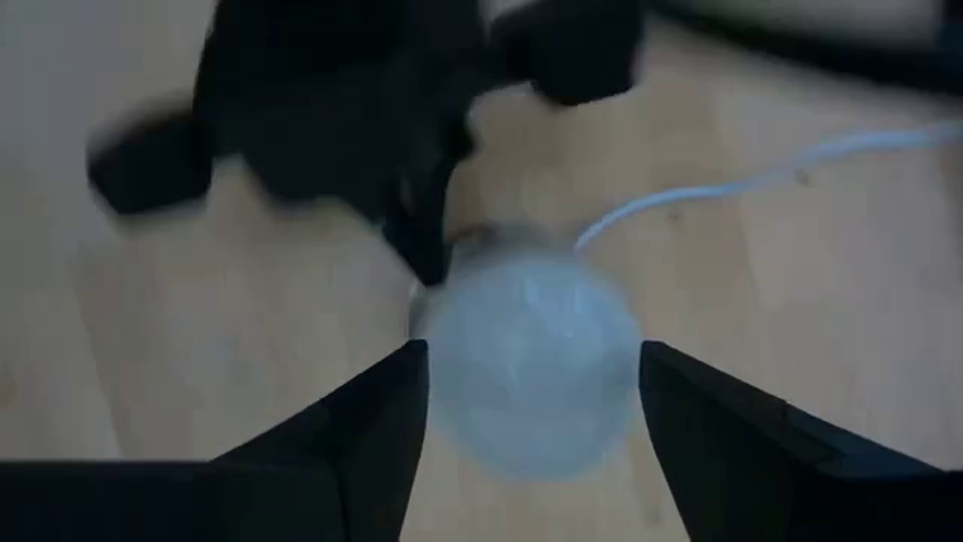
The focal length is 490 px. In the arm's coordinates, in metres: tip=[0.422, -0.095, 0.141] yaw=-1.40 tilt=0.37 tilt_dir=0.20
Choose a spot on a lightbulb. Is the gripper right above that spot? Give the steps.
Lightbulb: pixel (530, 362)
Going straight down, the gripper lands at: (529, 346)
Error right in the picture ≈ 0.000 m
Error up in the picture ≈ -0.004 m
Picture right, in the arm's axes = (cos(yaw), sin(yaw)) = (cos(-1.40), sin(-1.40)) = (0.170, -0.985)
Picture up, in the arm's axes = (-sin(yaw), cos(yaw)) = (0.985, 0.170)
Move = error right × picture right + error up × picture up = 0.000 × (0.170, -0.985) + (-0.004) × (0.985, 0.170) = (-0.004, -0.001) m
Goal = tip + move = (0.422, -0.095) + (-0.004, -0.001) = (0.418, -0.096) m
Distance to move = √((-0.004)² + (-0.001)²) = 0.004 m
Lined up (within 0.02 m)? 0.004 < 0.02, so yes
